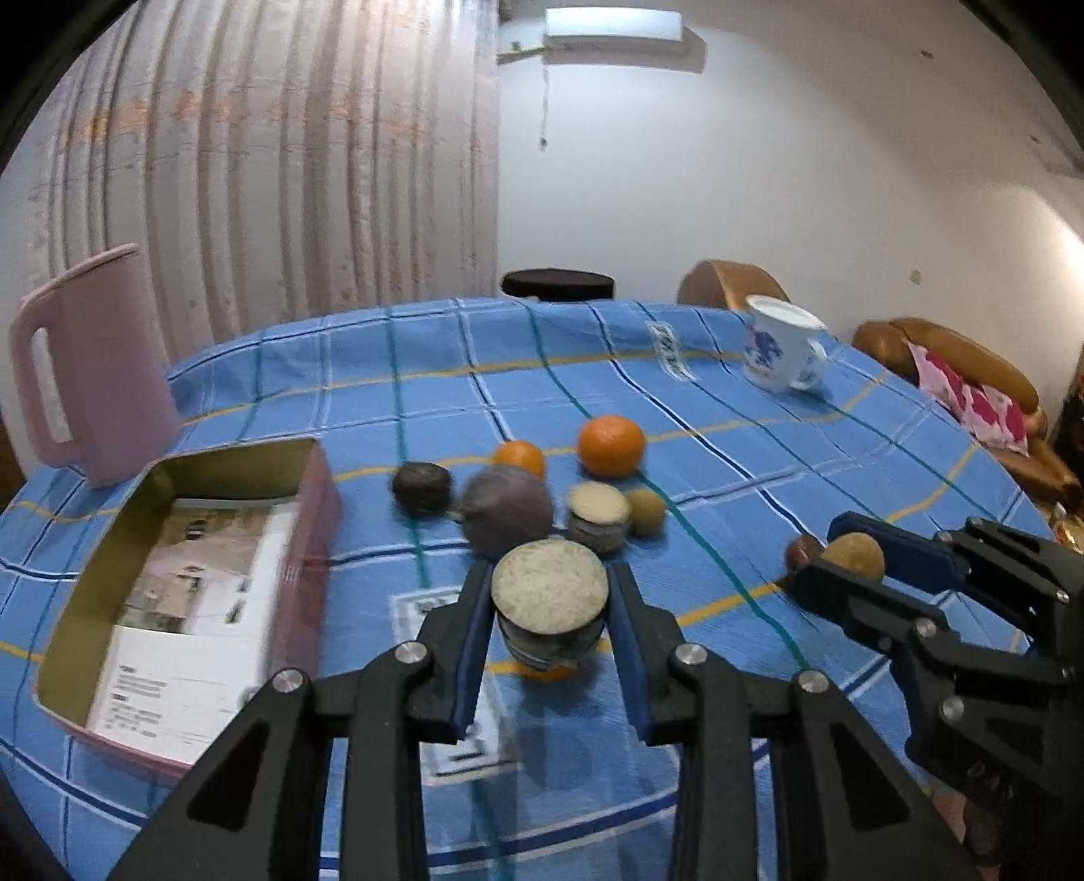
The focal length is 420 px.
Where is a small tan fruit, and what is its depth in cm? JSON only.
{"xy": [645, 512], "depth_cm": 22.7}
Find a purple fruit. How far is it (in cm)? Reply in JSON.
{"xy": [509, 512], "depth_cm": 19.1}
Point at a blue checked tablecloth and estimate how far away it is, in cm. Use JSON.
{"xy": [712, 475], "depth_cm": 28.5}
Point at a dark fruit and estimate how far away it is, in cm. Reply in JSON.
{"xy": [422, 486], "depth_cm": 23.1}
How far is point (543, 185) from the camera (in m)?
2.161
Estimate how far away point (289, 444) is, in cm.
21.7
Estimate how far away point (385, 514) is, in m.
0.239
